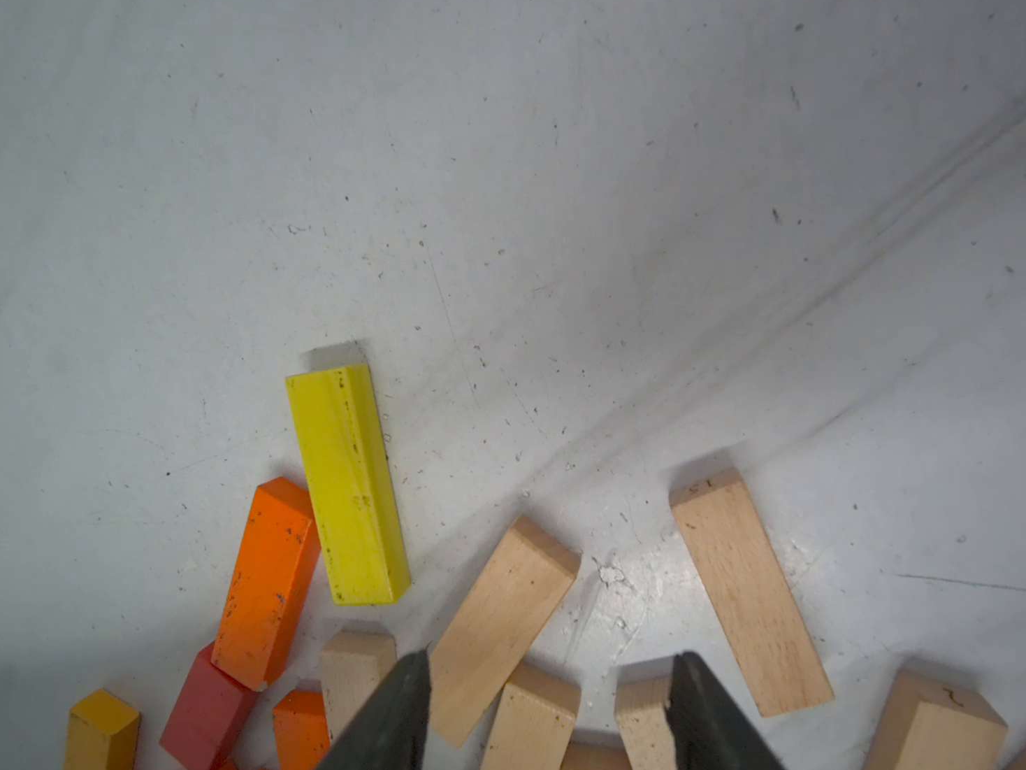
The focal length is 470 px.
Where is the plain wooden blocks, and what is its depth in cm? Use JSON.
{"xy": [500, 623], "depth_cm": 17.6}
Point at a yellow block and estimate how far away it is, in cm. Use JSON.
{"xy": [352, 485], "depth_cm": 18.2}
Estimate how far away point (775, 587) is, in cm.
15.0
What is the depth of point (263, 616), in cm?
20.2
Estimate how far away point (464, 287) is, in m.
0.17
